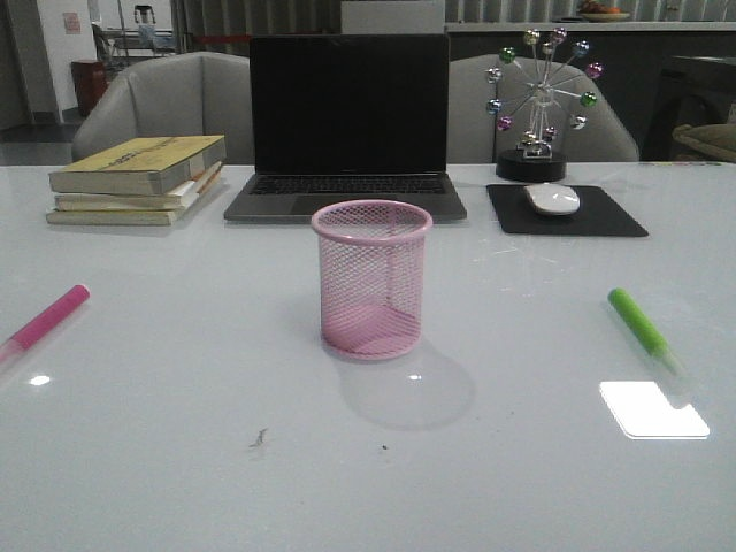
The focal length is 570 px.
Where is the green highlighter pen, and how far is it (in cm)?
(652, 338), 41.4 cm
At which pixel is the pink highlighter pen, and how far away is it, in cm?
(81, 293), 49.7 cm
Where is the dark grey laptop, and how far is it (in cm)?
(337, 117), 86.9 cm
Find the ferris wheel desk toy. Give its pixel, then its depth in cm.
(552, 78), 112.1 cm
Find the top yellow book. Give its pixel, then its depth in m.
(151, 168), 0.687 m
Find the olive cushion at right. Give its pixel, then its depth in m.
(719, 139), 1.548 m
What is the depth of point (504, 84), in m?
1.138
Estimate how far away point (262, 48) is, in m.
0.852
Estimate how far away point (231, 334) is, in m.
0.465
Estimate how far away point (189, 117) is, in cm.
123.4
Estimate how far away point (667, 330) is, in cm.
46.2
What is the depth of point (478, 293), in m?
0.526
